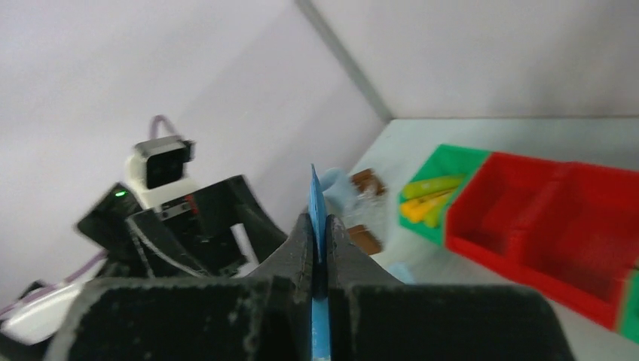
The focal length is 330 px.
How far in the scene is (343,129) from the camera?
99.3cm

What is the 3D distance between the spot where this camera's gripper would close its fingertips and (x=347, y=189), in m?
0.670

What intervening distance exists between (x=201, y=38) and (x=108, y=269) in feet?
1.924

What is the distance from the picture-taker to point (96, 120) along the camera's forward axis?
0.694 meters

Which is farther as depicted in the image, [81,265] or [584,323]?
[81,265]

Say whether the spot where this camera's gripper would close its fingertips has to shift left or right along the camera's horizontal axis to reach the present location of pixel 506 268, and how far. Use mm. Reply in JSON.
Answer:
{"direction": "right", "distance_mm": 256}

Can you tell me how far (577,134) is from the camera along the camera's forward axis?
1.856ft

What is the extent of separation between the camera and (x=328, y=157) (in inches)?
38.74

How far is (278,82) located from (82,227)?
2.075 ft

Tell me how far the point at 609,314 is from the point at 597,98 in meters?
0.391

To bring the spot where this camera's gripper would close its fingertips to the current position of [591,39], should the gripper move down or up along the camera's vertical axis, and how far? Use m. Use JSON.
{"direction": "up", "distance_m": 0.234}

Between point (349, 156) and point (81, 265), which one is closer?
point (81, 265)

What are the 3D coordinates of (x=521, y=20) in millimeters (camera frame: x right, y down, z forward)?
(333, -270, 535)

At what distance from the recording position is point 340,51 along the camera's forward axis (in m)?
0.924

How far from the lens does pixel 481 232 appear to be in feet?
1.809

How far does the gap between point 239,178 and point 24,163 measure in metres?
0.594

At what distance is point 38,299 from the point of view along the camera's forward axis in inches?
16.53

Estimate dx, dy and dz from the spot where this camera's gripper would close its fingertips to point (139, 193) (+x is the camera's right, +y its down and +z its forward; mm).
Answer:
(-178, -6, 165)

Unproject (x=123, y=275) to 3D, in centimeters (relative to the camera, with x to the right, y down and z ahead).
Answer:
(-23.3, 11.0, 37.6)

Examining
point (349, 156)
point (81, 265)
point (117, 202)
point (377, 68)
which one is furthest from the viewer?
point (349, 156)

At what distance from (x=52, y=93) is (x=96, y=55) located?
4.60 inches

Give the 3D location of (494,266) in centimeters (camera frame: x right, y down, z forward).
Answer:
(24.9, 12.2, 46.4)

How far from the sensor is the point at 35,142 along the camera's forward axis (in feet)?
2.141

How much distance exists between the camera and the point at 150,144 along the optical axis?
1.002ft

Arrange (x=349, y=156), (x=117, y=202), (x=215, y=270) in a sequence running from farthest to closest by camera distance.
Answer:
(x=349, y=156), (x=117, y=202), (x=215, y=270)

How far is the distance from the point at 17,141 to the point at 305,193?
657mm

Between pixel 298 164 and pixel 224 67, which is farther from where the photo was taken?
pixel 298 164
